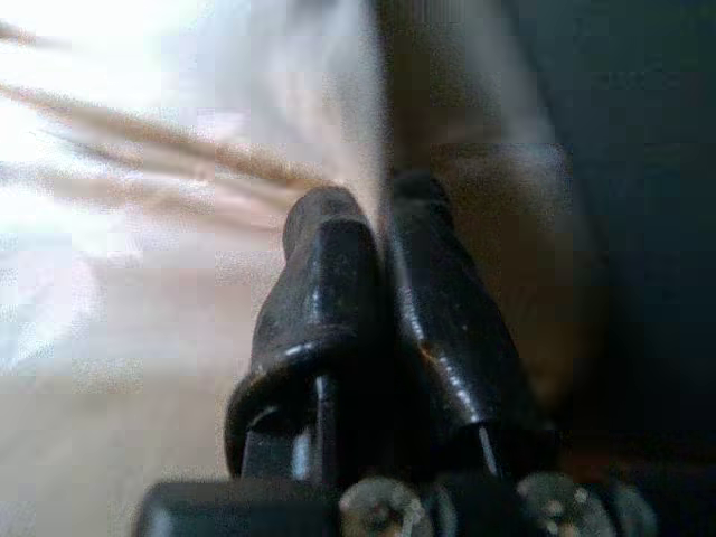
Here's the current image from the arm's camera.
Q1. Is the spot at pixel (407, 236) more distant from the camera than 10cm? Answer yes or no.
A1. no

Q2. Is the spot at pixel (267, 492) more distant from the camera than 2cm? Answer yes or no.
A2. yes

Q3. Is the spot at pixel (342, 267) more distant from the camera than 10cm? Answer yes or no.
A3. no

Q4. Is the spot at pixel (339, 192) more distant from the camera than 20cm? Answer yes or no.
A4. no

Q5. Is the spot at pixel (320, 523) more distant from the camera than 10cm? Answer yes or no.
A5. no

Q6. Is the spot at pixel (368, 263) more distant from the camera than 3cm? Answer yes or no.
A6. yes

